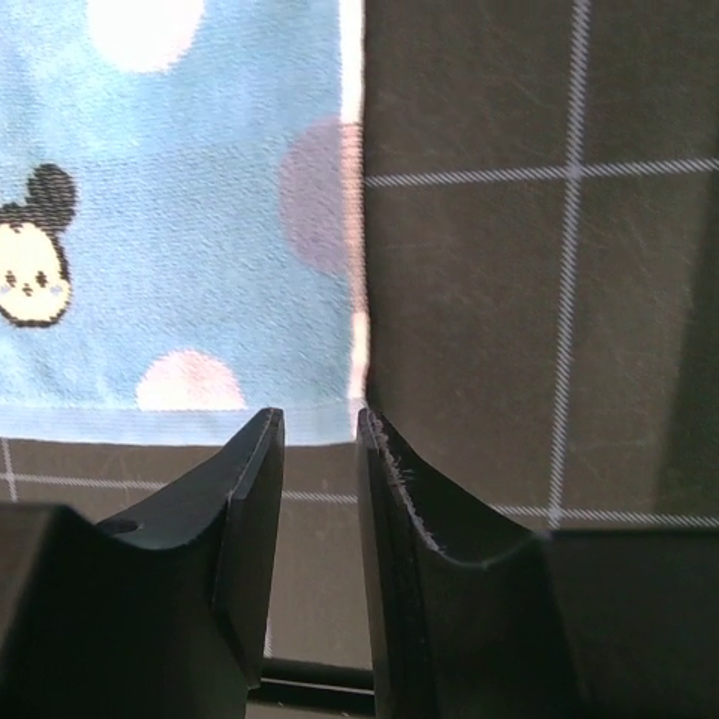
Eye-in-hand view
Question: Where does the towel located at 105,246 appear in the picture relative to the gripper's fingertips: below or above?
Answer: Above

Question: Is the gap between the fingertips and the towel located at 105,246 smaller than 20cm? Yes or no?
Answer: Yes

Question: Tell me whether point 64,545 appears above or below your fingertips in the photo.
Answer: Below

